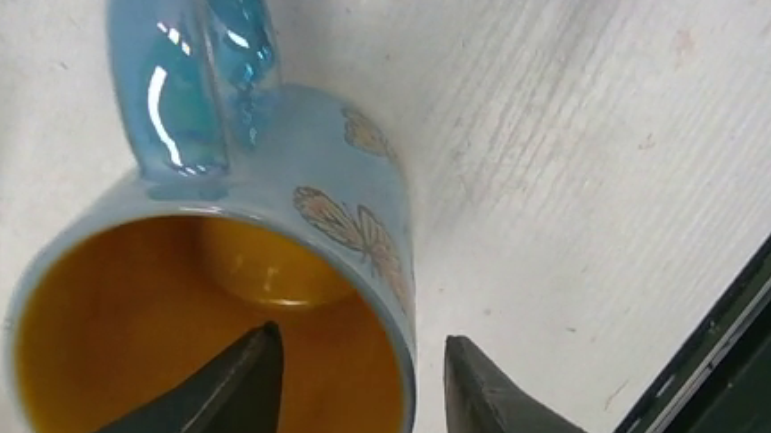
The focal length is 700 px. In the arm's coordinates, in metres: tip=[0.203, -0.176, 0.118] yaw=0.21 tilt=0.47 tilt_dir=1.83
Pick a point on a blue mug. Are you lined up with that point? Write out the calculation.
Blue mug: at (261, 211)
Going straight down, the gripper lands at: (380, 198)
Gap right in the picture ≈ -0.016 m
Gap up in the picture ≈ 0.034 m
Picture right, in the arm's axes = (cos(yaw), sin(yaw)) = (cos(0.21), sin(0.21)) = (0.978, 0.208)
Picture up, in the arm's axes = (-sin(yaw), cos(yaw)) = (-0.208, 0.978)
Move = gap right × picture right + gap up × picture up = -0.016 × (0.978, 0.208) + 0.034 × (-0.208, 0.978) = (-0.023, 0.030) m
Goal = tip + move = (0.203, -0.176) + (-0.023, 0.030) = (0.180, -0.146) m
Distance to move = √((-0.023)² + 0.030²) = 0.038 m
Lined up (within 0.02 m)? 0.038 ≥ 0.02, so no
